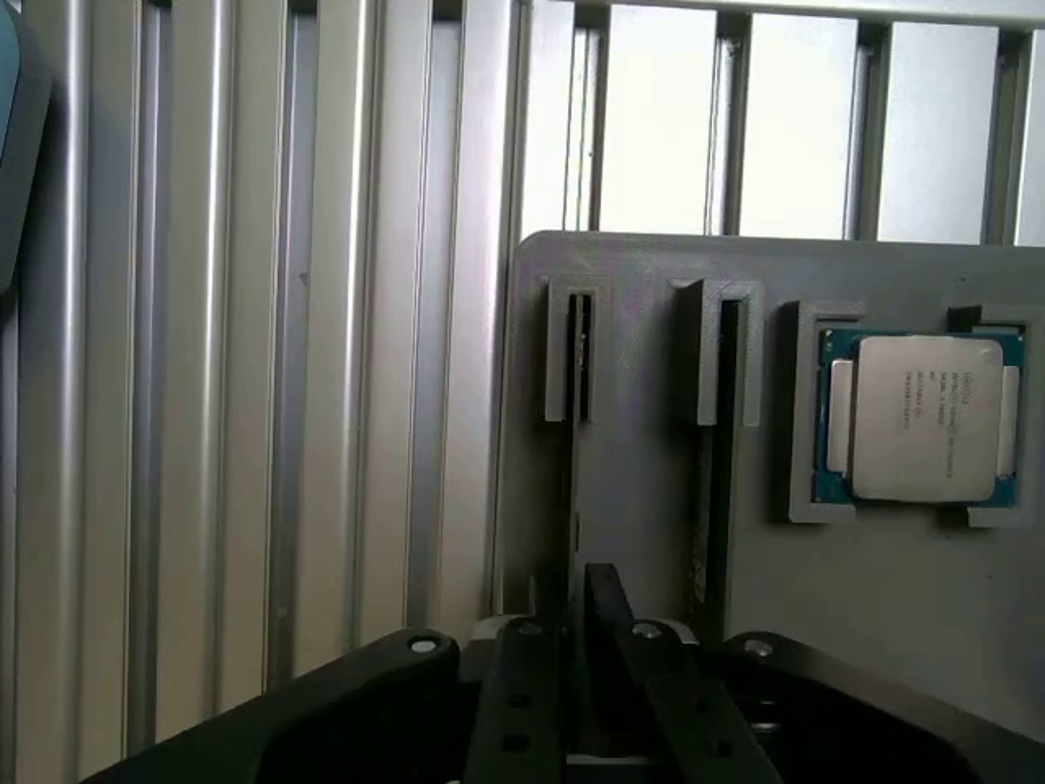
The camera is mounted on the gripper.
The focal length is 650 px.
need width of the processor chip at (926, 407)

Approx. 3.8 centimeters

